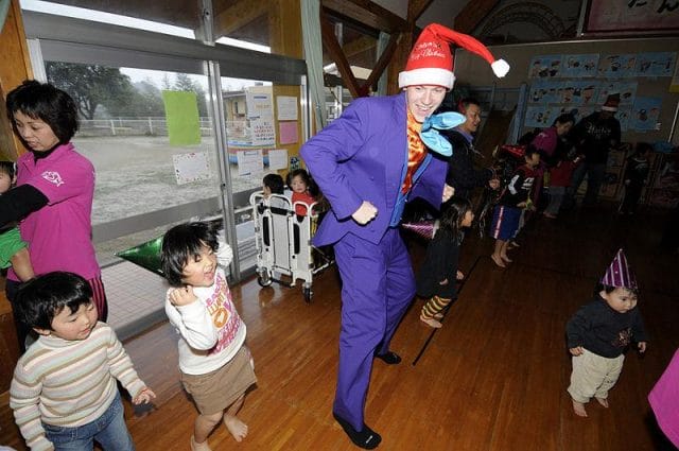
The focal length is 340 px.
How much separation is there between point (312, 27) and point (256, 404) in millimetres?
3538

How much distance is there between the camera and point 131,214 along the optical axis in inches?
97.9

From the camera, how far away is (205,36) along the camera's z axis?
9.12 feet

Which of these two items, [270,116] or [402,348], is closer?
[402,348]

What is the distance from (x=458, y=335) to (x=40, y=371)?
8.29ft

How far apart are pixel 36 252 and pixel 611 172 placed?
8.94 m

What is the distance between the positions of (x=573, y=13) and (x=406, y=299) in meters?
8.84

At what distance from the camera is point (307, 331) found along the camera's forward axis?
2725 mm

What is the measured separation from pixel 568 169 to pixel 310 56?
4444mm

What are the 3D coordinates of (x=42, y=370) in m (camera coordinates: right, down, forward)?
(-0.97, 0.48, 1.13)

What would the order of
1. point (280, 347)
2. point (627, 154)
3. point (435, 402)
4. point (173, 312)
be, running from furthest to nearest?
point (627, 154) > point (280, 347) > point (435, 402) > point (173, 312)

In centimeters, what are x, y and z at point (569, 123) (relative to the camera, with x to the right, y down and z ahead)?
(315, -140, 470)

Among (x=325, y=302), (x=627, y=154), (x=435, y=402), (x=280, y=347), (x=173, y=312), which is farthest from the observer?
(x=627, y=154)

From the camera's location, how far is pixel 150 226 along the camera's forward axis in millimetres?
2596

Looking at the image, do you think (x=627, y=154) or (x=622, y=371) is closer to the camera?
(x=622, y=371)

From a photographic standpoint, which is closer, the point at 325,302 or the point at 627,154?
the point at 325,302

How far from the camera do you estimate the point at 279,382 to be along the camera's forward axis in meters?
2.19

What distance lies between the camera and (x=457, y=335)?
8.91ft

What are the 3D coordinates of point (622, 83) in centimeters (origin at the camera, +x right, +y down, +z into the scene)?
(553, -278, 671)

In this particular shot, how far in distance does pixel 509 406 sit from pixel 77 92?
328cm

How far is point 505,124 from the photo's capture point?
278 inches

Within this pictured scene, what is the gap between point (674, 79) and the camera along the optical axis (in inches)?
250

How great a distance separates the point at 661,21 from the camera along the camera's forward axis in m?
6.07
